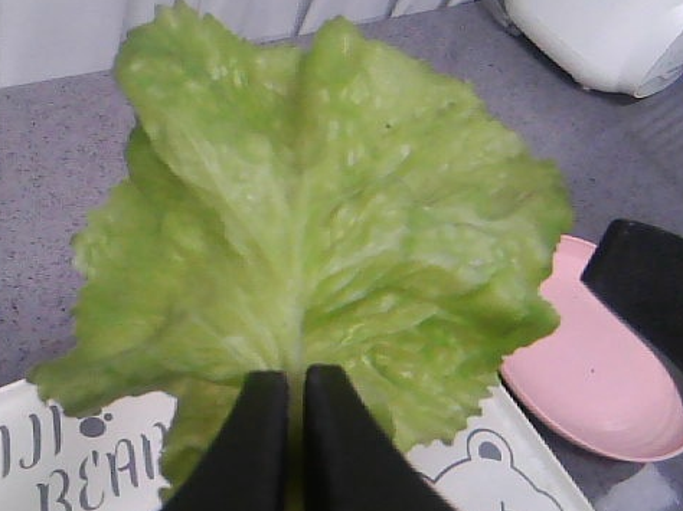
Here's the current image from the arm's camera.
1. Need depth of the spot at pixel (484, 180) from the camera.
Roughly 0.159 m from the viewpoint.
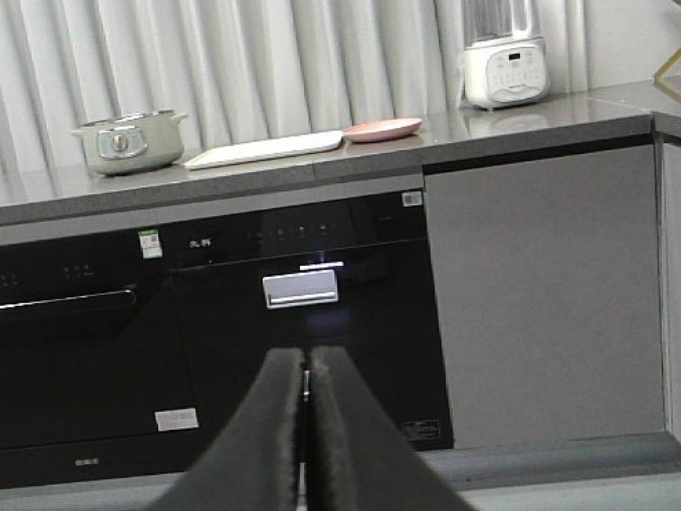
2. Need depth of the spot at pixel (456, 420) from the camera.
Roughly 1.604 m from the viewpoint.
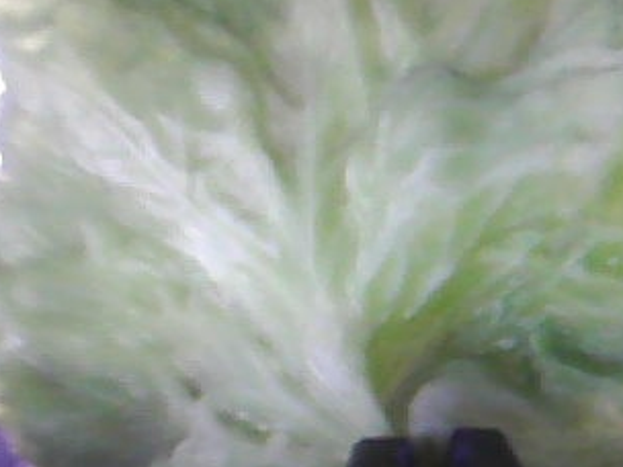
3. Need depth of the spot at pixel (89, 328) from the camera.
Roughly 0.135 m from the viewpoint.
